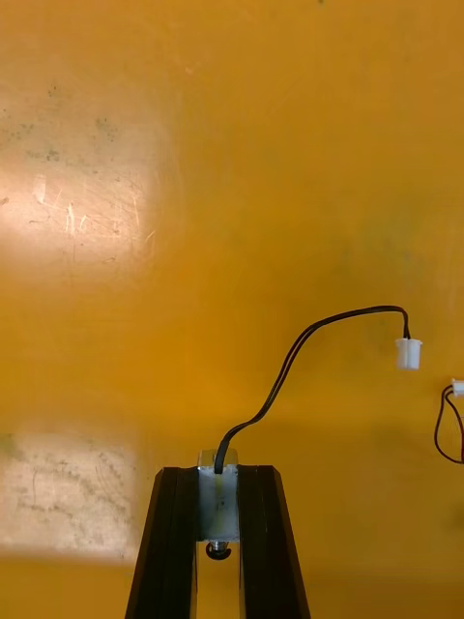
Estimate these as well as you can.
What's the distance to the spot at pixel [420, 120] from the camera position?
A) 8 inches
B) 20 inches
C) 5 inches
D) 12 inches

C

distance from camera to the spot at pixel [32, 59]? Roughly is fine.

5 inches

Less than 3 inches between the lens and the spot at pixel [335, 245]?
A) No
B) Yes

A

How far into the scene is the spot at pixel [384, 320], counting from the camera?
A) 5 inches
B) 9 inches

A

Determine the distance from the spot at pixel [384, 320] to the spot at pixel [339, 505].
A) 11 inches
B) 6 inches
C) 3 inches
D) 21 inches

C

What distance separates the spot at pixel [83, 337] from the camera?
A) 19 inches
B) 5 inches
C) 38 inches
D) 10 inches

B

